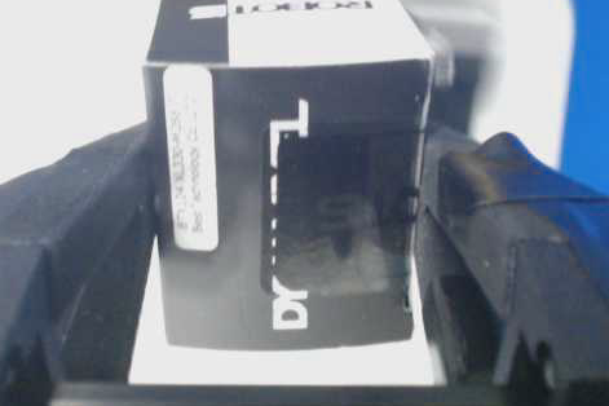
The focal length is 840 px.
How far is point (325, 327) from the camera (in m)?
0.157
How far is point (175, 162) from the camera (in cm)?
14.3
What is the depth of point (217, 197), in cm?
14.5
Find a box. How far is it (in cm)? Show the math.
Pixel: (288, 89)
Edge pixels: (153, 160), (419, 160)
Size in the image = 419 - 153 = 266 px
Actual size ≈ 4.5 cm
Distance from the camera = focal length × actual size / size in the image = 840 × 4.5 / 266 = 14.2 cm
